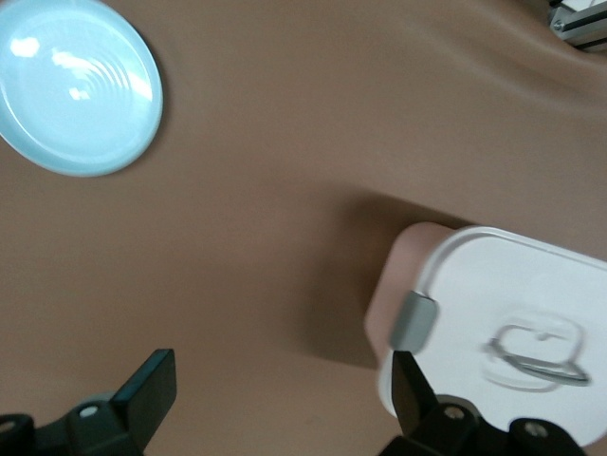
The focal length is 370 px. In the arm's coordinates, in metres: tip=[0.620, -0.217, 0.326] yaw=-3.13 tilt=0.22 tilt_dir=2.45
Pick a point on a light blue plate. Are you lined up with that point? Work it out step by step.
Light blue plate: at (81, 100)
Going straight down, the gripper lands at: (256, 224)
Gap right in the picture ≈ -0.187 m
Gap up in the picture ≈ 0.154 m
Picture right, in the arm's axes = (cos(yaw), sin(yaw)) = (cos(-3.13), sin(-3.13)) = (-1.000, -0.012)
Picture up, in the arm's axes = (-sin(yaw), cos(yaw)) = (0.012, -1.000)
Move = gap right * picture right + gap up * picture up = -0.187 * (-1.000, -0.012) + 0.154 * (0.012, -1.000) = (0.189, -0.152) m
New position = tip + move = (0.620, -0.217) + (0.189, -0.152) = (0.809, -0.369) m
Length of the move = sqrt(0.189^2 + (-0.152)^2) = 0.243 m
Lined up (within 0.02 m)? 0.243 >= 0.02, so no
